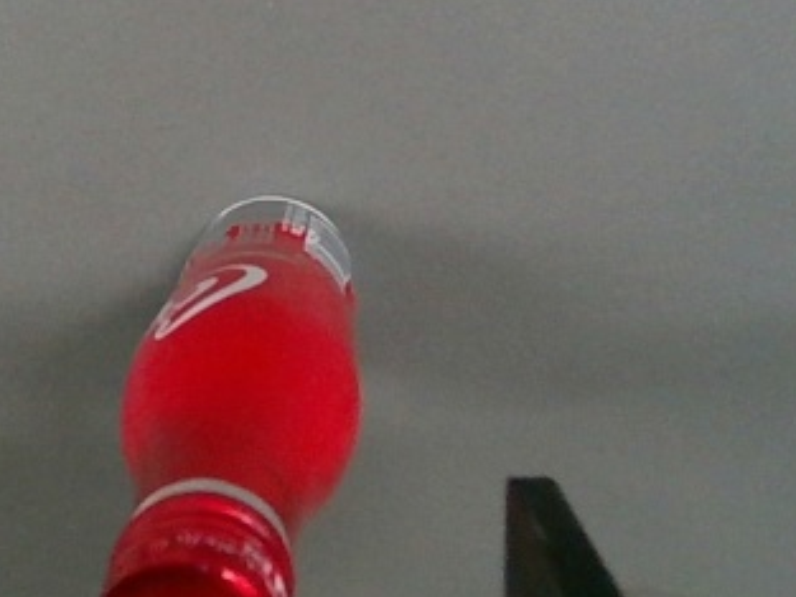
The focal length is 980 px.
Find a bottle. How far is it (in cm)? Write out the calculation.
Position in the image: (242, 382)
Edges: (122, 420), (332, 489)
Apparent span = √((332 - 122)² + (489 - 420)²) = 221 px
Physical span ≈ 4.1 cm
Depth = focal length · physical span / apparent span = 980 · 4.1 / 221 = 18.2 cm
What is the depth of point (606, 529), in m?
0.320
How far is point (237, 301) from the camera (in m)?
0.206
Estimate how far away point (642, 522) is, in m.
0.319
